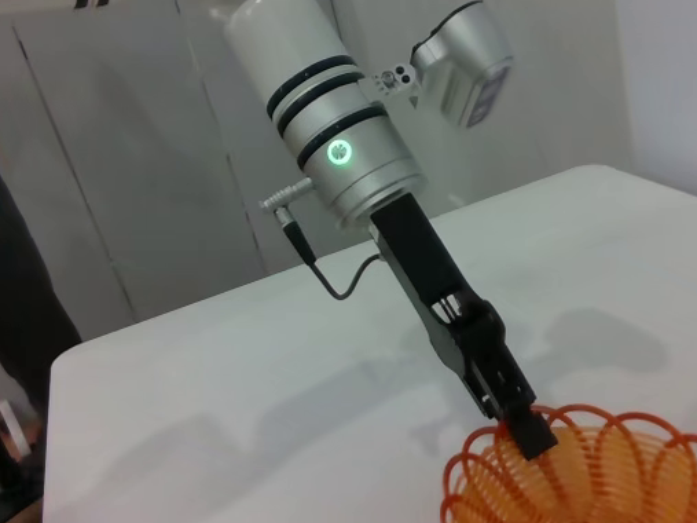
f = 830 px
[request] So how far away from us is point (666,131) in this picture, in meters? A rough figure will do.
[reply] 0.8
[request] Find the depth of point (121,182). I need it in meters. A rough figure will do.
[reply] 2.1
[request] Point (213,101) and point (495,435): which one is nearer to the camera?
[reply] point (495,435)
